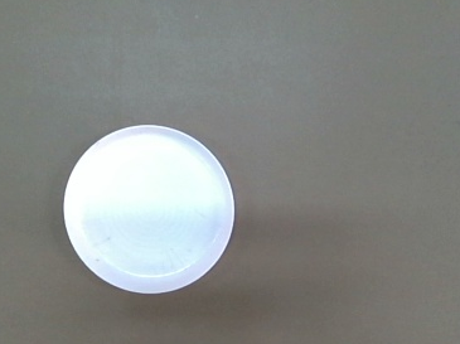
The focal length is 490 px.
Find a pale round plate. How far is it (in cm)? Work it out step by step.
Location: (149, 209)
Opposite edges: (63, 209), (233, 209)
Size in pixels = 233 − 63 = 170 px
Real size ≈ 18.5 cm
Depth = focal length × real size / size in pixels = 490 × 18.5 / 170 = 53.3 cm
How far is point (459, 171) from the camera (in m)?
0.537
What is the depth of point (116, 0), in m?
0.499
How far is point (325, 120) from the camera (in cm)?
52.5
